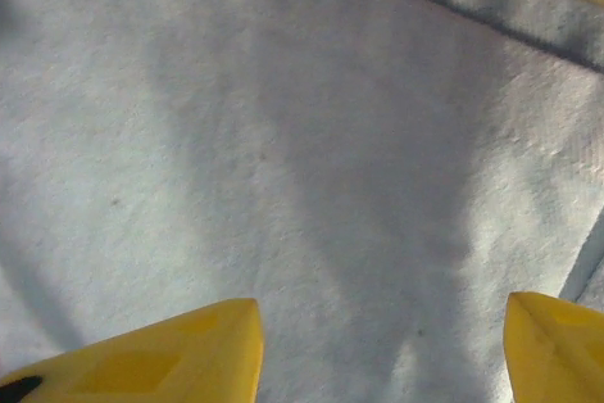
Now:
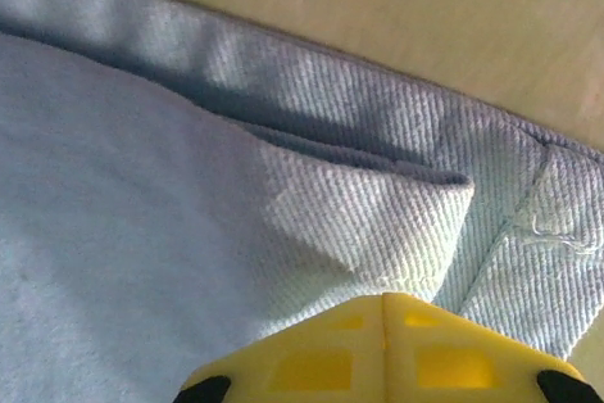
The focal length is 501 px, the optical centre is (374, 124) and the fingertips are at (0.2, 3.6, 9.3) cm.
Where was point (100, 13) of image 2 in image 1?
out of view
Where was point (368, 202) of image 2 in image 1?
[581, 93]
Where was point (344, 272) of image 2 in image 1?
[548, 155]
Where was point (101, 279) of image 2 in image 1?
[324, 164]
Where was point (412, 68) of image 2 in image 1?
out of view
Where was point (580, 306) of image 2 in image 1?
out of view
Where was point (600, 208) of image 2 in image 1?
out of view
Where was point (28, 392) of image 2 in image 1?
[241, 258]
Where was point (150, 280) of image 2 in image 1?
[368, 166]
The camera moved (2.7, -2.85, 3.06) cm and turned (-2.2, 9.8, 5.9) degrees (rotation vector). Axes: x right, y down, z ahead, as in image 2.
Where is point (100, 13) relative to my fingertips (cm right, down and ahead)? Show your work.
Match in image 1: out of view, so can't triangulate
Depth by eye ≈ 10.2 cm
Right of the camera = (x − centre x) × depth / focal length = (100 − 374) × 10.2 / 501 = -5.6 cm
Down from the camera = (y − centre y) × depth / focal length = (13 − 124) × 10.2 / 501 = -2.3 cm
From the fingertips = (right, down, depth) − fingertips = (-5.6, -2.3, 10.2) − (0.2, 3.6, 9.3) = (-5.8, -5.9, 0.9) cm
If I closed now, would that point be between the fingertips? no
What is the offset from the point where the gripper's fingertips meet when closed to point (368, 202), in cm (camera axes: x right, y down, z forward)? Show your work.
Match in image 1: (581, 93)
Lens distortion: small
Corrected for the turn = (581, 93) rotated by (2.2, -9.8, -5.9) degrees = (482, 60)
Disparity in y = 60 − 202 = -142 px
Pixels from centre = 60 − 124 = -64 px
Depth = (focal length × move down − pixels from centre × move ahead) / disparity = (501 × (-2.85) − (-64) × 3.06) / (-142) = (-1427.85 − (-195.84)) / (-142) = -1232.01 / (-142) = 8.7 cm
Right of the camera = (x − centre x) × depth / focal length = (368 − 374) × 8.7 / 501 = -0.1 cm
Down from the camera = (y − centre y) × depth / focal length = (202 − 124) × 8.7 / 501 = 1.4 cm
From the fingertips = (right, down, depth) − fingertips = (-0.1, 1.4, 8.7) − (0.2, 3.6, 9.3) = (-0.3, -2.2, -0.6) cm
If I closed now, would that point be between the fingertips? no
